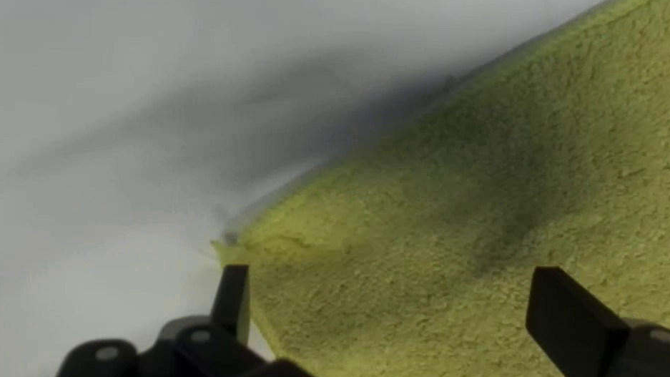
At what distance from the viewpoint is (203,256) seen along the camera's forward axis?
0.620 ft

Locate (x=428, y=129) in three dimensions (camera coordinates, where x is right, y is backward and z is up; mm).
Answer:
(31, -179, 20)

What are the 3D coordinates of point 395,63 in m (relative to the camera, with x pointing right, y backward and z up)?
(0.019, -0.176, 0.041)

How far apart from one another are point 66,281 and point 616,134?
200 mm

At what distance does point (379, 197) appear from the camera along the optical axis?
184mm

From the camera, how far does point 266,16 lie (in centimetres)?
17.1

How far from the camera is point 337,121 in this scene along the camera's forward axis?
0.180 m

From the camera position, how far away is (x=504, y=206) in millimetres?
186

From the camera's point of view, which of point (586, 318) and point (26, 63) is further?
point (26, 63)

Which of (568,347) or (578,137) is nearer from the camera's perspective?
(568,347)

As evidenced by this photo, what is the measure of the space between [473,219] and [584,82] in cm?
5.6

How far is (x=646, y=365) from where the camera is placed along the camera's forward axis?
0.103 m

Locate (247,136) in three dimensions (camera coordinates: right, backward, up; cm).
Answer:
(-3.0, -17.9, 1.8)

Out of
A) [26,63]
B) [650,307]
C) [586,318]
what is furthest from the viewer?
[650,307]

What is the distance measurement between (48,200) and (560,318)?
171 millimetres

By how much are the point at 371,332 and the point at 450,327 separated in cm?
2.9

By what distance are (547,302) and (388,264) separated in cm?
5.5

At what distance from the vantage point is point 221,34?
0.563 ft

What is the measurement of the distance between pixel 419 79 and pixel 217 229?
0.087 meters

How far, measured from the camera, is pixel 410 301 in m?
0.192

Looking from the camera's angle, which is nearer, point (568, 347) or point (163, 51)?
point (568, 347)

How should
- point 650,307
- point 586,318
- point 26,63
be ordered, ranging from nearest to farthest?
point 586,318 → point 26,63 → point 650,307

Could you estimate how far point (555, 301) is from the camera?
5.82 inches
